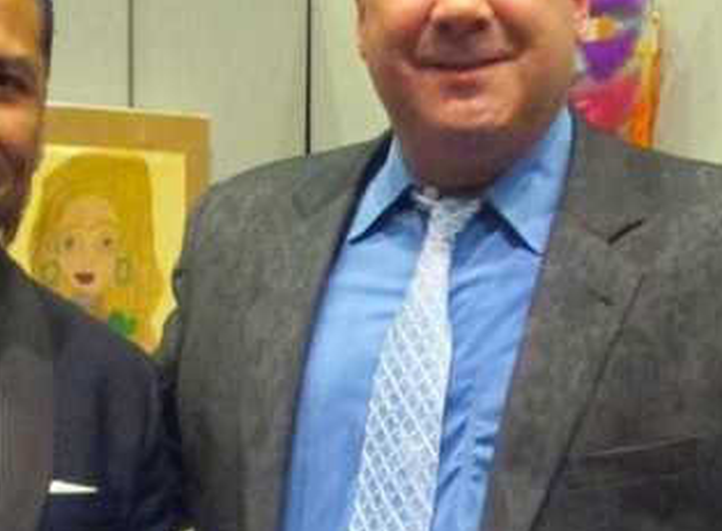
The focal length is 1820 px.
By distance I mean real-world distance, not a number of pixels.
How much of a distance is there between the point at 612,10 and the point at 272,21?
58 cm

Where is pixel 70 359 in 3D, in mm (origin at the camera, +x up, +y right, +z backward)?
(-83, -253, -1606)

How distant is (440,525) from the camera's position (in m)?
1.54

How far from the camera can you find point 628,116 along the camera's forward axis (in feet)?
7.27

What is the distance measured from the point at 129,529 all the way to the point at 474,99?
1.59 feet

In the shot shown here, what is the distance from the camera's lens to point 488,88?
5.32 ft

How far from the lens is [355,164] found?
1773 millimetres

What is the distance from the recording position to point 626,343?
1552mm

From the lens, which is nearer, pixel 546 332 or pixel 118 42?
pixel 546 332

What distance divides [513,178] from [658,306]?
190mm

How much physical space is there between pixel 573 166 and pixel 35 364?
1.68 ft

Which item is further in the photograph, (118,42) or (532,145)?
(118,42)

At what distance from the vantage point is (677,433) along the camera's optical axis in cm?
153

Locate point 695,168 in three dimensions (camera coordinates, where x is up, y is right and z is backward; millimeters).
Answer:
(89, 306, -1666)

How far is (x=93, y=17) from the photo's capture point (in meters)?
2.42

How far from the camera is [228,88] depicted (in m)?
2.55

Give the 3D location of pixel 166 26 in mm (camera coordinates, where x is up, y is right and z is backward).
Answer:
(320, -260, -2493)

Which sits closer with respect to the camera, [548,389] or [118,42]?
[548,389]

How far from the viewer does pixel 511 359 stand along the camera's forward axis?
1573mm

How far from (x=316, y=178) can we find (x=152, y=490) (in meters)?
0.35

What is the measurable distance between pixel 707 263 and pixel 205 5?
1.14m
